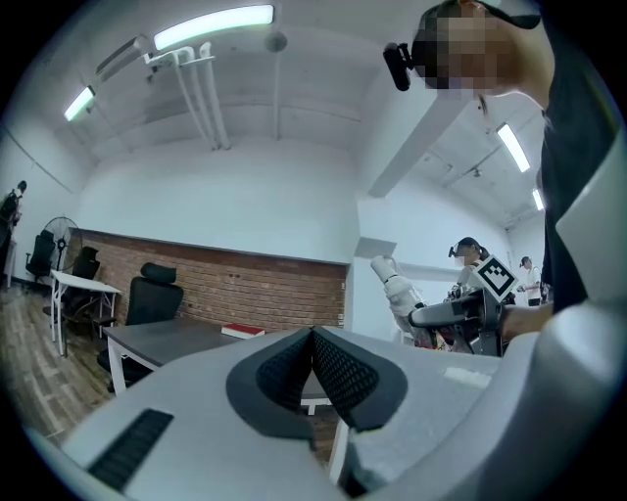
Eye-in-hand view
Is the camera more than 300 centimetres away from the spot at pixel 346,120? no
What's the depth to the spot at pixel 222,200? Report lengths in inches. 56.3 inches
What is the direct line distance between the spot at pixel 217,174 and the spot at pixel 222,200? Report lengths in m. 0.426 metres
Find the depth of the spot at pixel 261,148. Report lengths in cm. 173.2 centimetres
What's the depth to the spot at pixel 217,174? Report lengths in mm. 1517 millimetres
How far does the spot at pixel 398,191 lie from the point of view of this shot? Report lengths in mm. 1842 millimetres
